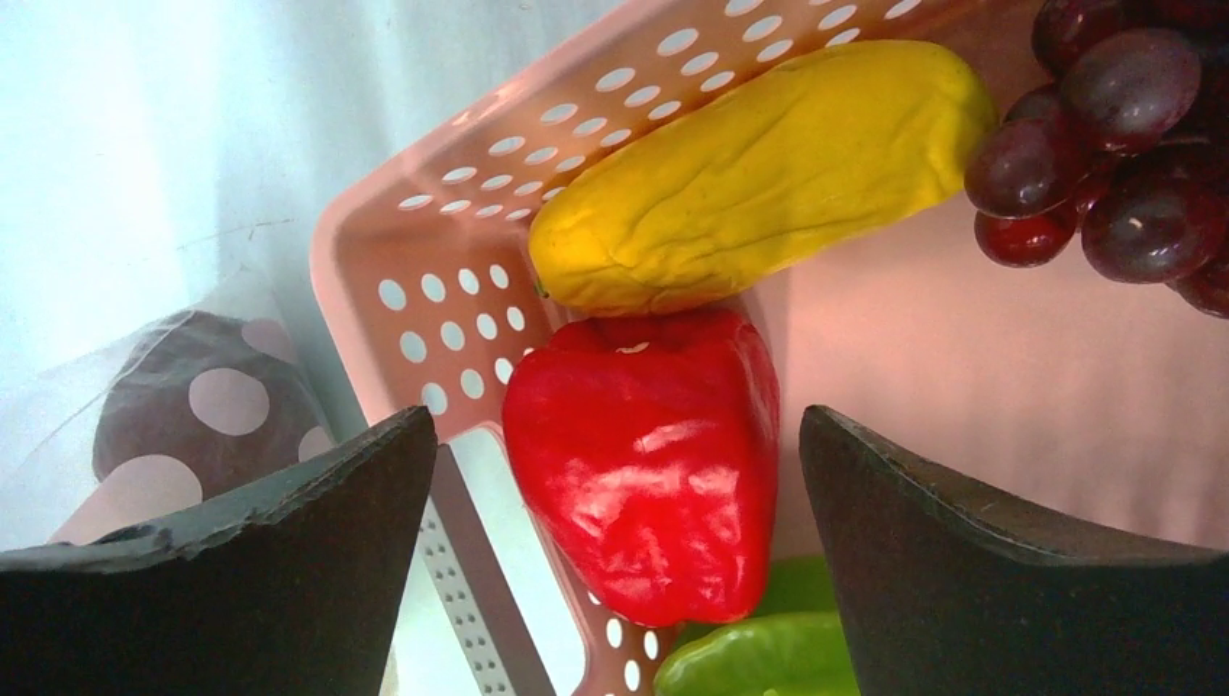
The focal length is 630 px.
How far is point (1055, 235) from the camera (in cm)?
13.5
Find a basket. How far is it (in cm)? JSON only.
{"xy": [983, 358], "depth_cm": 17.2}
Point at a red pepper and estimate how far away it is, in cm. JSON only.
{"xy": [642, 405], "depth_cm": 15.0}
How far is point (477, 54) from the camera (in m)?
0.22
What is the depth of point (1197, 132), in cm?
11.4
